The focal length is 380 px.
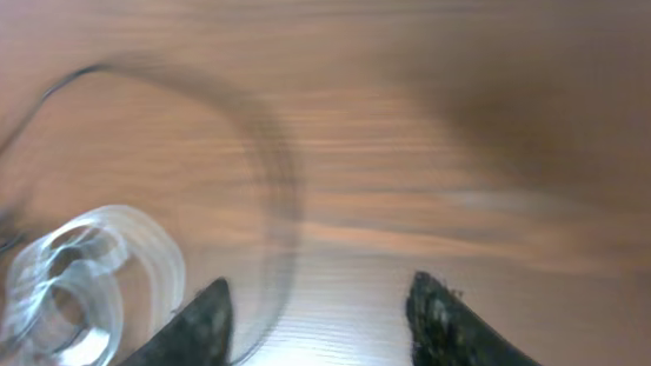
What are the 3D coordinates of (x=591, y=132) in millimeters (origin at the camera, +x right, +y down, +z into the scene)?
(182, -35, 265)

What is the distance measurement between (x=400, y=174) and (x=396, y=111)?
50mm

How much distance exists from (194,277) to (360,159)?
0.16m

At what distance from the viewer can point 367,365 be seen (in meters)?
0.27

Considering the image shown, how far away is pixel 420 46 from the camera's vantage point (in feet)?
0.98

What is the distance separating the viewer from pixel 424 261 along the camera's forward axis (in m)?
0.27

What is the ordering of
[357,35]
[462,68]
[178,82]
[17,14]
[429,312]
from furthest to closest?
[17,14]
[178,82]
[357,35]
[462,68]
[429,312]

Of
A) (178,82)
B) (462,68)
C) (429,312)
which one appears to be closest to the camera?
(429,312)

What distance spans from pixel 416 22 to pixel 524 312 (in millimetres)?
225

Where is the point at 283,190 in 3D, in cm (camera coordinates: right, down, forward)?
(-3.4, 0.5, 30.2)

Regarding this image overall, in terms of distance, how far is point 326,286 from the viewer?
0.932 feet

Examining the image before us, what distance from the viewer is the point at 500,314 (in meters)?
0.26

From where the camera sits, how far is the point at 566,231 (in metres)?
0.26

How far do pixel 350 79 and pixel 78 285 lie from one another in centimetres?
29.3

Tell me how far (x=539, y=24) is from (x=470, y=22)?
48 millimetres

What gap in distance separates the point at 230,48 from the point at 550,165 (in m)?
0.27

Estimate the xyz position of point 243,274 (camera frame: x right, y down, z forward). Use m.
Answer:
(-0.065, 0.072, 0.298)

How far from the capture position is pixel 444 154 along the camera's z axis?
0.925 feet

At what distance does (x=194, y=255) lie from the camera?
1.011 feet

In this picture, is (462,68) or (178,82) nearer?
(462,68)

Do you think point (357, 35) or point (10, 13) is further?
point (10, 13)

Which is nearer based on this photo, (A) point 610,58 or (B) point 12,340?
(A) point 610,58

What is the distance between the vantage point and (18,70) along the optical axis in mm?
378
